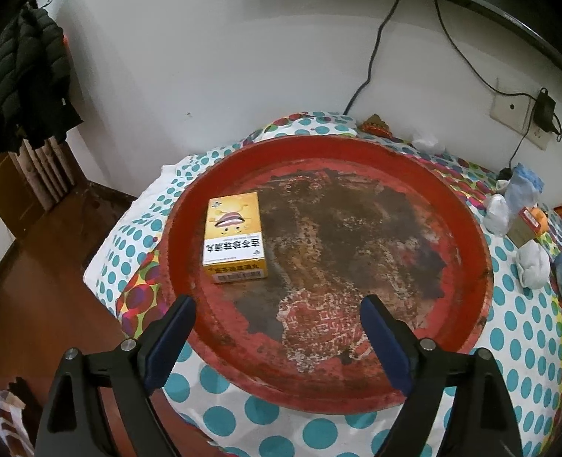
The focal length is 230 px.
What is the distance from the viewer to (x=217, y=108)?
53.2cm

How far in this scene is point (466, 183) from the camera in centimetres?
29.0

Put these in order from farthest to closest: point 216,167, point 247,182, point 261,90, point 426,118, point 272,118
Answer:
point 272,118, point 261,90, point 426,118, point 247,182, point 216,167

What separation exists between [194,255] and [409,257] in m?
0.22

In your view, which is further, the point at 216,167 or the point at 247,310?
the point at 216,167

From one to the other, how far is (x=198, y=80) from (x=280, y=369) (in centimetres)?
63.8

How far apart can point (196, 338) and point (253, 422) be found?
0.244 ft

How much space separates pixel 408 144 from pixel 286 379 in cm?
43.0

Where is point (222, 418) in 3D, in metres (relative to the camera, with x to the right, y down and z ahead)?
(-0.041, 0.134, 0.117)

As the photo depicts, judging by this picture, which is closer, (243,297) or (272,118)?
(243,297)

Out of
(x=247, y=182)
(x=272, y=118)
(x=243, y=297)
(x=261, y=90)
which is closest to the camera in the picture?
(x=243, y=297)

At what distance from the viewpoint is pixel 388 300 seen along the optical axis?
0.17 metres

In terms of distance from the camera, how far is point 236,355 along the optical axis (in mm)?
150

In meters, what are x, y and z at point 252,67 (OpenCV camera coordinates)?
(-0.063, -0.359, 0.414)

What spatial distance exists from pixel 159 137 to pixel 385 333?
0.88 meters

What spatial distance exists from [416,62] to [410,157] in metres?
0.21

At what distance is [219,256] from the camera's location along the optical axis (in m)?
0.18

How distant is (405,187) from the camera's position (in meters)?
0.28

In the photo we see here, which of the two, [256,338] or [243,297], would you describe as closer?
[256,338]

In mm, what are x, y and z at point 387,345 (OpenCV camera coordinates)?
(41, 44, 72)

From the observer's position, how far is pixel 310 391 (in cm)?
12.9

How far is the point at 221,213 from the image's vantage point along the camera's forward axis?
213 millimetres

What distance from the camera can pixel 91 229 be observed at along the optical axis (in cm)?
110.9
